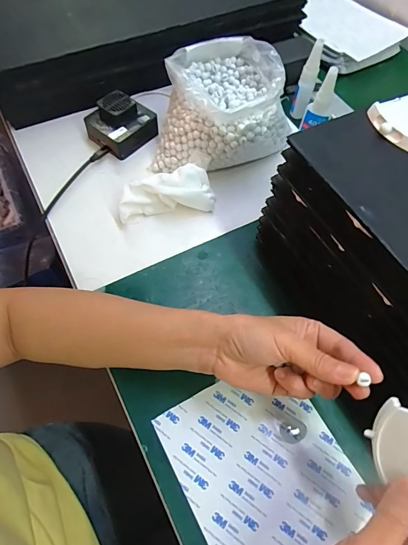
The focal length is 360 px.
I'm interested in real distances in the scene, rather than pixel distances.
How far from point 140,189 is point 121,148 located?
93 mm

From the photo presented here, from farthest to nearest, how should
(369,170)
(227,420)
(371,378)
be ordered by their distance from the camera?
1. (227,420)
2. (369,170)
3. (371,378)

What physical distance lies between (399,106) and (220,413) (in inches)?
13.05

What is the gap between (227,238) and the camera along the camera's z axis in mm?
446

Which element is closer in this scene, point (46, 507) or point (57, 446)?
point (46, 507)

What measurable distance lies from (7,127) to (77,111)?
100 mm

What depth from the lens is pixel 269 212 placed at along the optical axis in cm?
40.3

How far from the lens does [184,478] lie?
320 mm

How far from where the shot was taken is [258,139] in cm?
43.7

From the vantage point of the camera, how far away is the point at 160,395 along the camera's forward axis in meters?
0.35

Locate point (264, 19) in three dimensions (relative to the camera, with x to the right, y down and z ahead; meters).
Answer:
(0.096, -0.401, 0.575)

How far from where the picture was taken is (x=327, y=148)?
312 mm

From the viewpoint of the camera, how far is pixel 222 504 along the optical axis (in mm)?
311

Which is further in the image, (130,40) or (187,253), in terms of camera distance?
(130,40)

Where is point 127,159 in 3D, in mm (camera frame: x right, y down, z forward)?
(-106, -158, 507)

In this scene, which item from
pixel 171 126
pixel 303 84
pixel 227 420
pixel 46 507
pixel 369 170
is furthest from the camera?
pixel 303 84

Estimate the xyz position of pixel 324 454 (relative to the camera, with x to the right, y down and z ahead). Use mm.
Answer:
(111, 167, 334)

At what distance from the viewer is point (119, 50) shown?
19.65 inches

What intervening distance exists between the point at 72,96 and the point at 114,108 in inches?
3.76

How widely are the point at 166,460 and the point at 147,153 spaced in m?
0.39

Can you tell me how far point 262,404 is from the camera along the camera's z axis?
0.35m

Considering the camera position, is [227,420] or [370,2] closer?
[227,420]

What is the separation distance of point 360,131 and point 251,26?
37.1 cm
